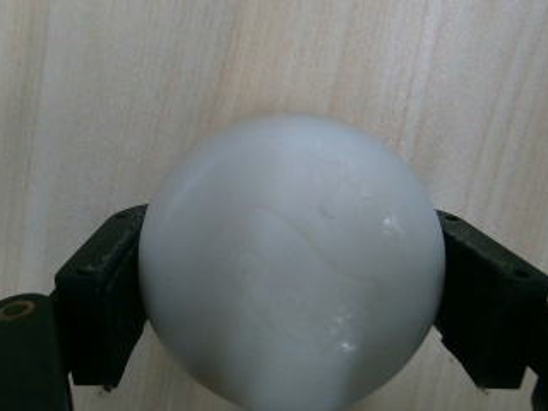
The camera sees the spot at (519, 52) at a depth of 10.7 centimetres.
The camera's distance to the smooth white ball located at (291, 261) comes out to 6.8 centimetres.
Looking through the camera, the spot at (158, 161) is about 10.6 centimetres away.
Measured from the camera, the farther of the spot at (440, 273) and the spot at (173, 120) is the spot at (173, 120).
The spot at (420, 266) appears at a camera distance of 7.3 centimetres.
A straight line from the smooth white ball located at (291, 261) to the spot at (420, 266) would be 2.5 centimetres long.
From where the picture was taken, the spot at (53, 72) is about 10.1 centimetres away.
